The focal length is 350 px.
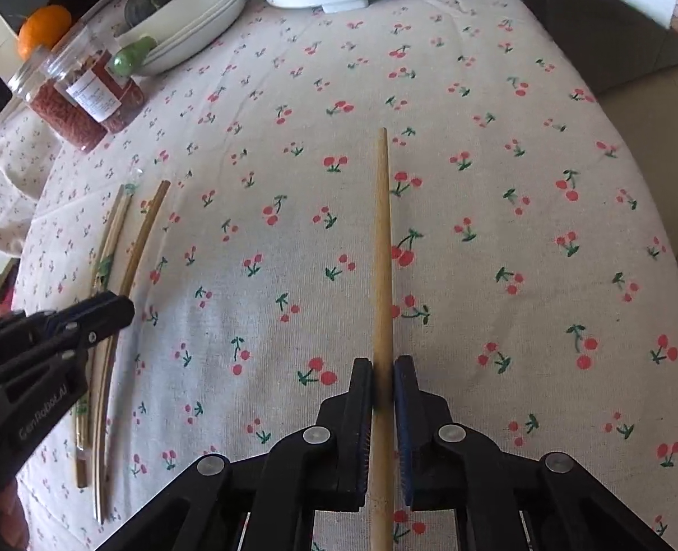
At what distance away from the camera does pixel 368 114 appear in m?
0.19

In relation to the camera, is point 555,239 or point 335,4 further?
point 335,4

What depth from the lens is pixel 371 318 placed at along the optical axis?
0.14 m

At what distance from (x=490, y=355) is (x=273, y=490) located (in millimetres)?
96

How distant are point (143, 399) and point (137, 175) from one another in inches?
6.92

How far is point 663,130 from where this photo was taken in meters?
0.39

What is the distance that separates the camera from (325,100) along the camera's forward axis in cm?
20.2

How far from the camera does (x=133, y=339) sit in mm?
183

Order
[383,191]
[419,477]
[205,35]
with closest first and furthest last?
[419,477] → [383,191] → [205,35]

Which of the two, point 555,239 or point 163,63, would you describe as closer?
point 555,239

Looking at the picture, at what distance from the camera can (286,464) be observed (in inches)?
2.64

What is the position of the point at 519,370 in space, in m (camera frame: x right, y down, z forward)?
(0.067, 0.036, 0.115)

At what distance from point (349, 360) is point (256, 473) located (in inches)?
2.96

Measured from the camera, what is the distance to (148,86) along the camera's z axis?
12.04 inches

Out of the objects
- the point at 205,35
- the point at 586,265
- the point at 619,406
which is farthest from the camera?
the point at 205,35

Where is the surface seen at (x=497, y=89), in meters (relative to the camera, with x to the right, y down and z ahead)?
(0.089, -0.110, 0.166)

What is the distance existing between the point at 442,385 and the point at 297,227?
0.10 m

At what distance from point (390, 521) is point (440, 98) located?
8.32 inches

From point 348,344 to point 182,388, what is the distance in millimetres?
93

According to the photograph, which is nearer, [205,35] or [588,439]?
[588,439]

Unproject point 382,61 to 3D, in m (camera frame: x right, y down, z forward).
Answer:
(0.025, -0.146, 0.202)

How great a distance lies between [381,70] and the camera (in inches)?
7.81

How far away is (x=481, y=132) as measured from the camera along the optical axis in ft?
0.52
